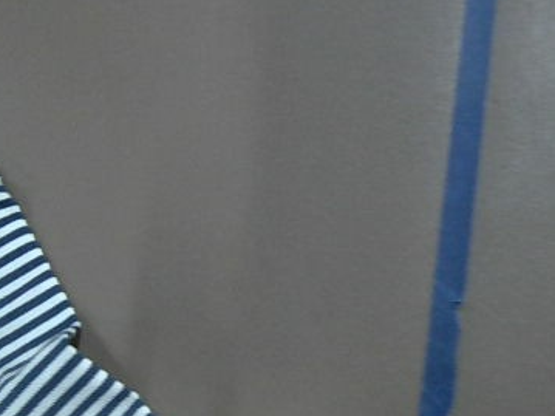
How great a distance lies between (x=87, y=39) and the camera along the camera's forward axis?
27.5cm

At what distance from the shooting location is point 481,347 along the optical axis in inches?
8.35

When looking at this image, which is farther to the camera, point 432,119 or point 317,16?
point 317,16

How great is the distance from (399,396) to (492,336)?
1.33 inches

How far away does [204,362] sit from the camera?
23.0 centimetres

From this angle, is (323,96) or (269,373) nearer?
(269,373)

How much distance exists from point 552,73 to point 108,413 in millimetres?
182

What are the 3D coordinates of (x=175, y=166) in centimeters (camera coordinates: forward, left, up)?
(25.2, 3.5, 1.4)

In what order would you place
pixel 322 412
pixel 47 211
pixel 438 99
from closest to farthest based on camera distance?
1. pixel 322 412
2. pixel 438 99
3. pixel 47 211

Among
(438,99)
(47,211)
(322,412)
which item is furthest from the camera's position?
(47,211)

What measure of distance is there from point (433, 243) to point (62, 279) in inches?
4.98

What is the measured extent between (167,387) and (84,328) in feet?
0.12

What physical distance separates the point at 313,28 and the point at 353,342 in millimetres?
111

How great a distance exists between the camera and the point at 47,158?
0.26 meters

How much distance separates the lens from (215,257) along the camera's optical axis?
0.24 m

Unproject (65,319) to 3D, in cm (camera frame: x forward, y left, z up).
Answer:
(24.4, 7.1, -3.8)

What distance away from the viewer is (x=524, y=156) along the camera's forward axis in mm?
226

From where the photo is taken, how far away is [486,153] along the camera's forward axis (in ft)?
0.75

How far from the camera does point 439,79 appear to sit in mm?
240

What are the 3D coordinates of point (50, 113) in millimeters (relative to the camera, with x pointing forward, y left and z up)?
(269, 82, 34)

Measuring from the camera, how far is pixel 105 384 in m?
0.23

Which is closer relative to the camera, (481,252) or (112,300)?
(481,252)

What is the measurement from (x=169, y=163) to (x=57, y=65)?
0.06m
